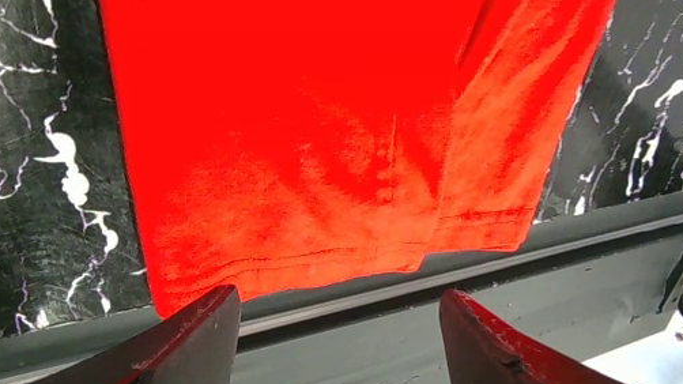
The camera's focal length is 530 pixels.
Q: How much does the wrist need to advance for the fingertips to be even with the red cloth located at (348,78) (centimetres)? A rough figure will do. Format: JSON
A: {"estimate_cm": 9}
